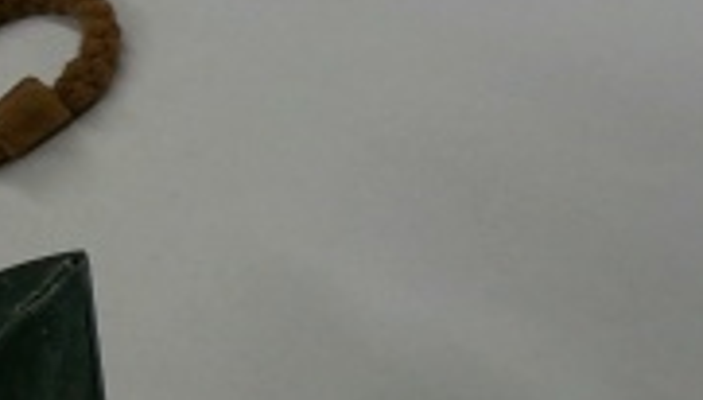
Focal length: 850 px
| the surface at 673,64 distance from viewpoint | 16.3 centimeters |
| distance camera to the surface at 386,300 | 14.0 centimeters |
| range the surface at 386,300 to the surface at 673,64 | 7.6 centimeters |
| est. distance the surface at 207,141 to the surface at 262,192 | 1.8 centimeters |
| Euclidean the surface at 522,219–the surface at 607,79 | 3.8 centimeters |
